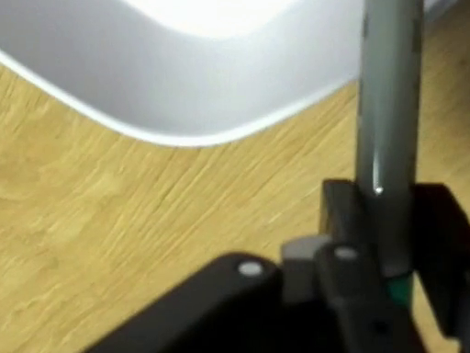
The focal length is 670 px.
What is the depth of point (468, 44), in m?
0.266
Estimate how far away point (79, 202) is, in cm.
35.5
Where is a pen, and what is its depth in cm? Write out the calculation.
Location: (392, 79)
Edge pixels: (358, 88), (420, 90)
Size in pixels = sqrt((420 - 358)**2 + (90 - 88)**2) = 62 px
Physical size ~ 1.4 cm
Depth = focal length * physical size / size in pixels = 670 * 1.4 / 62 = 15.1 cm
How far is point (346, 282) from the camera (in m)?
0.116
